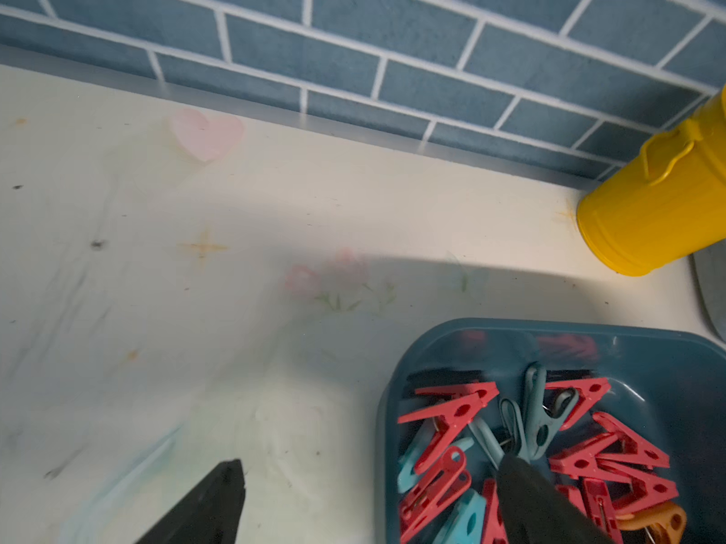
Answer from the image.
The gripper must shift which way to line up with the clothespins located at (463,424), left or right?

For the clothespins located at (463,424), it's right.

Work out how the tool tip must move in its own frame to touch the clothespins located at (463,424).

Move the gripper 56 millimeters to the right, 65 millimeters down and 68 millimeters forward.

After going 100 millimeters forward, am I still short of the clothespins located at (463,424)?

No

